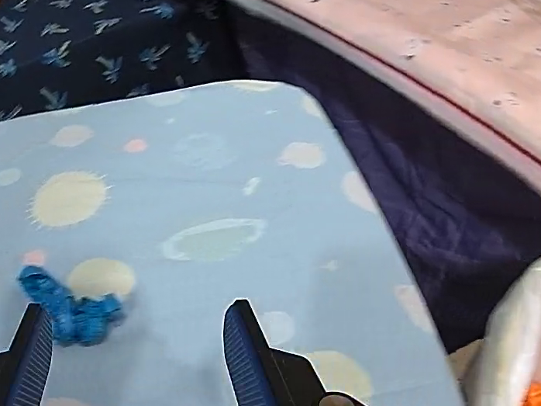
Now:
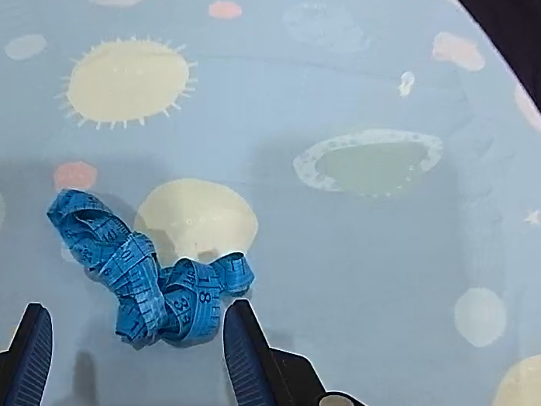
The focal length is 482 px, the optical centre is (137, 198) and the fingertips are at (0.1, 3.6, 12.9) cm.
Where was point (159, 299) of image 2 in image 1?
[70, 317]
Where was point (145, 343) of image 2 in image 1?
[67, 343]
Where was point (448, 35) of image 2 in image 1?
[298, 143]
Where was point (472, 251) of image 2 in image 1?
[275, 289]
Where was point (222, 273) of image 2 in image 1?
[105, 305]
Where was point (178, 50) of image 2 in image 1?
[101, 178]
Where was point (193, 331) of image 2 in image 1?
[88, 335]
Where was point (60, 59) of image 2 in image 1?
[29, 185]
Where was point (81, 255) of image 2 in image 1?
[33, 298]
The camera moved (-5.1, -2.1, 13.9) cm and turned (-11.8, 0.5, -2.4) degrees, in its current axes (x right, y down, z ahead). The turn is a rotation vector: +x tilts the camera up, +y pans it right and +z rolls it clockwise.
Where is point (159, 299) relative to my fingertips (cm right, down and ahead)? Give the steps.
In image 1: (70, 317)
Lens distortion: small
Without the rotation = (70, 317) rotated by (11.8, -0.5, 2.4) degrees = (65, 213)
Shift in x = 65 - 159 = -94 px
Pixels from centre = 65 - 137 = -72 px
Depth = (focal length * move right - pixels from centre * move ahead) / shift = (482 * (-5.1) - (-72) * 13.9) / (-94) = (-2458.2 - (-1000.8)) / (-94) = -1457.4 / (-94) = 15.5 cm
Right of the camera = (x - centre x) * depth / focal length = (159 - 137) * 15.5 / 482 = 0.7 cm
Down from the camera = (y - centre y) * depth / focal length = (299 - 198) * 15.5 / 482 = 3.2 cm
From the fingertips = (right, down, depth) - fingertips = (0.7, 3.2, 15.5) - (0.1, 3.6, 12.9) = (0.6, -0.4, 2.6) cm
Between the fingers? no
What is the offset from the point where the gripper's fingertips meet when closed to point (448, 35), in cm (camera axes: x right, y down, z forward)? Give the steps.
In image 1: (298, 143)
Lens distortion: too large to triangulate
Depth by eye ~ 23.3 cm
Right of the camera ~ 18.7 cm
Down from the camera ~ -9.8 cm
From the fingertips = (right, down, depth) - fingertips = (18.7, -9.8, 23.3) - (0.1, 3.6, 12.9) = (18.6, -13.4, 10.4) cm
Between the fingers? no
